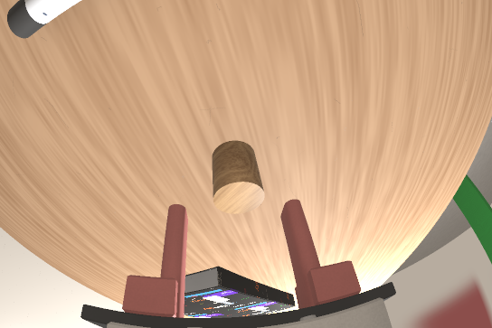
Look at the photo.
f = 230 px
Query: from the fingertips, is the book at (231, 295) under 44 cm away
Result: yes
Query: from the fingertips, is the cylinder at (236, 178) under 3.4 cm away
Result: yes
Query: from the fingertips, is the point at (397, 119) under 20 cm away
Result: yes
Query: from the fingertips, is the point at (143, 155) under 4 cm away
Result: no
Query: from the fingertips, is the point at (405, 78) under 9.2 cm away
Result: no
